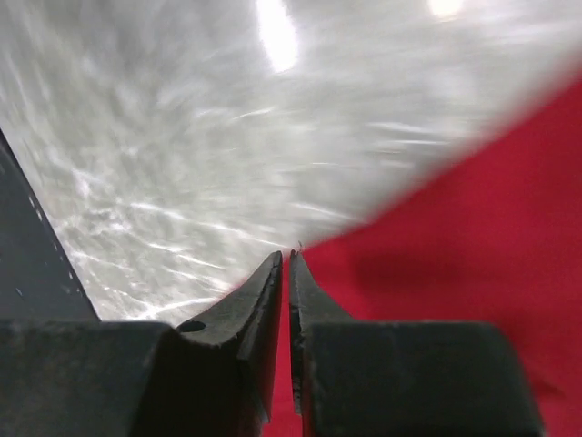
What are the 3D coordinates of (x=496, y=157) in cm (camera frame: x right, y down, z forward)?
(9.2, -2.7, 16.5)

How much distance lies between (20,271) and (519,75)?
37.0 cm

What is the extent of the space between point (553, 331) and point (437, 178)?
10.1cm

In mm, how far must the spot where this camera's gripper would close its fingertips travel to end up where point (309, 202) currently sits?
60

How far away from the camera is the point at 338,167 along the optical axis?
0.190m

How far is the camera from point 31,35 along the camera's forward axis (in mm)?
209

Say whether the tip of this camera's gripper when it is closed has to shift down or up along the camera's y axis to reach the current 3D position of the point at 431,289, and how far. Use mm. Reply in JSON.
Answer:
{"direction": "down", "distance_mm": 21}

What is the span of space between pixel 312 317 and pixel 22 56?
0.250 m

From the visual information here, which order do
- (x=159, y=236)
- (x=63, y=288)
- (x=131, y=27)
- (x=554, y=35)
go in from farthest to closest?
(x=63, y=288) > (x=159, y=236) > (x=131, y=27) > (x=554, y=35)

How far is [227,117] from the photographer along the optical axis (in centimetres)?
19.6

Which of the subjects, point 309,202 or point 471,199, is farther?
point 309,202

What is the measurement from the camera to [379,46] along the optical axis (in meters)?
0.163

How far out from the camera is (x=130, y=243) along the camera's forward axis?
0.252 metres

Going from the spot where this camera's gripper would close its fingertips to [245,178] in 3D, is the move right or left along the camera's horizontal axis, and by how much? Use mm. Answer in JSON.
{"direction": "left", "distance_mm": 25}

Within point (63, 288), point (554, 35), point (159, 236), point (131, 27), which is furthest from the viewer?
point (63, 288)

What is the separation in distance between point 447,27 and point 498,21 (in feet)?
0.065

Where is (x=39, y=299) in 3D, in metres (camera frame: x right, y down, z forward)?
(-0.221, 0.071, 0.302)

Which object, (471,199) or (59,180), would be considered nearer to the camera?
(471,199)

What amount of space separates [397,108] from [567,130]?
0.072 meters

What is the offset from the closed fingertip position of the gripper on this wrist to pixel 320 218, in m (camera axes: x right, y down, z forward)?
(0.018, -0.017, 0.055)

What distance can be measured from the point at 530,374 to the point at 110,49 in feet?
0.969

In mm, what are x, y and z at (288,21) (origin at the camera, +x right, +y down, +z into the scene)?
(-5, -93, 169)

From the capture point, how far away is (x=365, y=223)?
198 mm

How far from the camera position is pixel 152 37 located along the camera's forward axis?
190 millimetres

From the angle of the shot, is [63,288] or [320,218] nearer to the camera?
[320,218]

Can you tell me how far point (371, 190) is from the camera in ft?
0.623

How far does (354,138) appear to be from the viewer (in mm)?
182
